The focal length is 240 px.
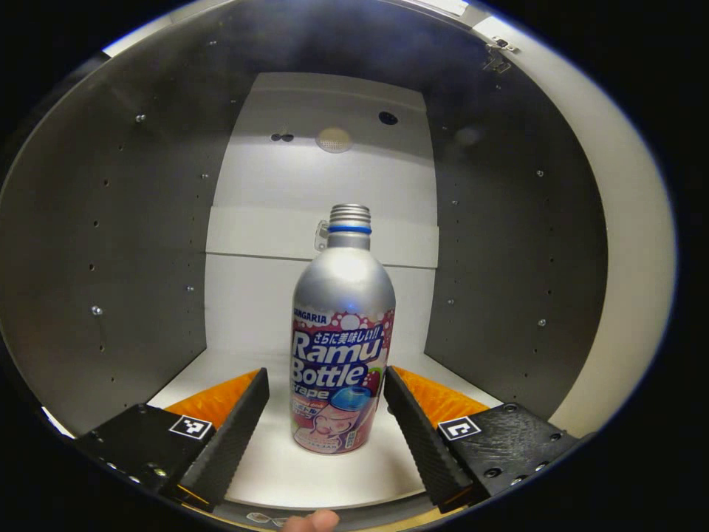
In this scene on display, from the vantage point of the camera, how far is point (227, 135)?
27.2cm

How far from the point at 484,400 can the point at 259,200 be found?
40.4 centimetres

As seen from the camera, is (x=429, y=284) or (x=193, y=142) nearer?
(x=193, y=142)

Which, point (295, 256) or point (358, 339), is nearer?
point (358, 339)

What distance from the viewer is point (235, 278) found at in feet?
0.972

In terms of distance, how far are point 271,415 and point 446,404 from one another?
15.2 centimetres

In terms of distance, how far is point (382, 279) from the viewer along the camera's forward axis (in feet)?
0.381

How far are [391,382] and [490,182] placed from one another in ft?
0.841

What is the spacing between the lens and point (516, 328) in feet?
0.604

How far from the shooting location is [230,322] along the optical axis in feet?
0.970

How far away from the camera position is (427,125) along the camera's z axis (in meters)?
0.362

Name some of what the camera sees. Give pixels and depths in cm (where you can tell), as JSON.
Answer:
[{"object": "cabinet shelf", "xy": [306, 473]}, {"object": "bottle", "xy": [341, 346], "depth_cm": 10.3}]

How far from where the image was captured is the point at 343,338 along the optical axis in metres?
0.103

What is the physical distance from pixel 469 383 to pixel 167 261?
37.5 cm

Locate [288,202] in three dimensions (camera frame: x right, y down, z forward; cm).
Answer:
(-9.2, -10.1, 31.2)

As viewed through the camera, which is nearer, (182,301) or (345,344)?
(345,344)

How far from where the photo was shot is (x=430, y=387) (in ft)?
0.370

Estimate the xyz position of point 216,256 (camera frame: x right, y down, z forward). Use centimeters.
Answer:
(-19.1, -1.6, 28.8)
